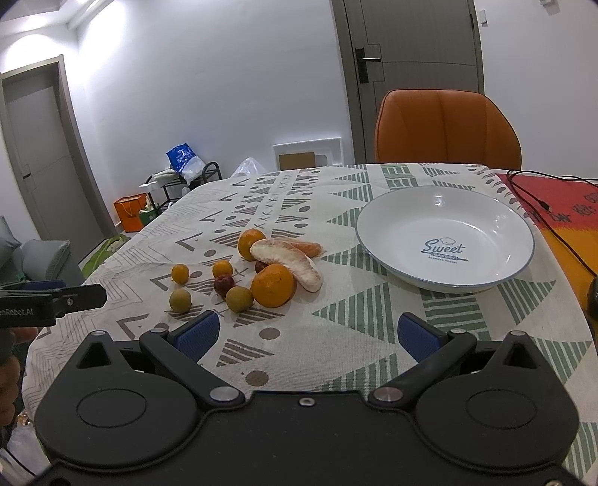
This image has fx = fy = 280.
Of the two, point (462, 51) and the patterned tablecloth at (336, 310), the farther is point (462, 51).
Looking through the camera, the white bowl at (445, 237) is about 31.4 cm away.
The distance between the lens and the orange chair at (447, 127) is 73.0 cm.
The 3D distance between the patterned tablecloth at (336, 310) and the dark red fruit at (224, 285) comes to 12.5 cm.
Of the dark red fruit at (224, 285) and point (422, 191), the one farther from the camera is point (422, 191).
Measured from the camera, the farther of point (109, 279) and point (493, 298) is point (109, 279).
